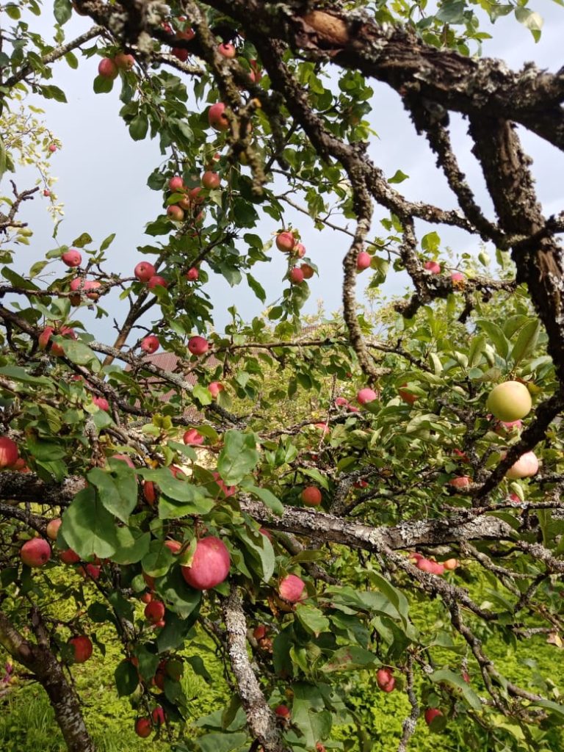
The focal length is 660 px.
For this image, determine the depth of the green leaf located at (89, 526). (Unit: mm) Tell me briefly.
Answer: 734 millimeters from the camera.
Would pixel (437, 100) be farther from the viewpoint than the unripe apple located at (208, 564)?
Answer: no
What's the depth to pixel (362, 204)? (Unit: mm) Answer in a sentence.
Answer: It's roughly 598 millimeters from the lens.
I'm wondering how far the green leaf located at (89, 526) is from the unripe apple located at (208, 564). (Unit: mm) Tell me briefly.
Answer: approx 144 millimeters
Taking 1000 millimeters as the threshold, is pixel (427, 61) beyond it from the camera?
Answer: no
